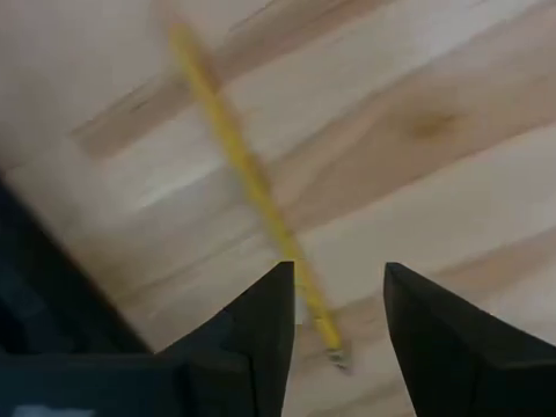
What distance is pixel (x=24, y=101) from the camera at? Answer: About 170 mm
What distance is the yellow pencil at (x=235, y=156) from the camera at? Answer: About 172 mm
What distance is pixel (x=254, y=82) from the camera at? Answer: About 158 mm
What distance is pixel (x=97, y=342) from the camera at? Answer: About 204 mm
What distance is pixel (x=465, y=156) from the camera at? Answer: About 162 mm
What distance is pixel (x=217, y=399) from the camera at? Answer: About 44 mm
